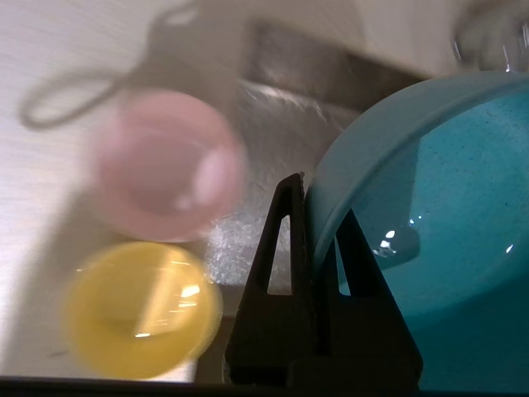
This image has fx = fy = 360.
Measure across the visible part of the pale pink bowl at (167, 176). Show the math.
Actual span ~ 13.3 cm
Endpoints: (160, 240), (177, 92)
Span in the image = sqrt((177 - 160)**2 + (240 - 92)**2) = 149 px
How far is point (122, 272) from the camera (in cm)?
34.3
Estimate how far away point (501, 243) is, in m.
0.169
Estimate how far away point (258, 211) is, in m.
0.384
